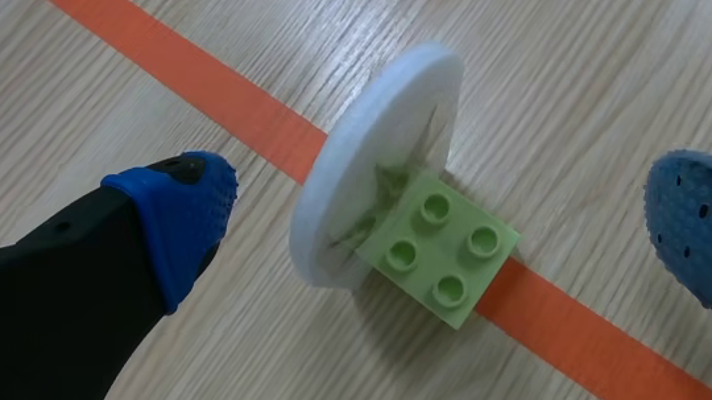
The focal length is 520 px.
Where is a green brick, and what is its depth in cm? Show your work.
Location: (442, 247)
Opposite edges: (405, 292), (473, 203)
Size in pixels = √((473 - 405)² + (292 - 203)²) = 112 px
True size ≈ 3.2 cm
Depth = focal length × true size / size in pixels = 520 × 3.2 / 112 = 14.9 cm
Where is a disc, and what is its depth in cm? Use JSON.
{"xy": [376, 161], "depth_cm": 10.8}
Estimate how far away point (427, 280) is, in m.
0.14
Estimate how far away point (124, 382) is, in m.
0.17
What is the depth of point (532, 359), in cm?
15.4
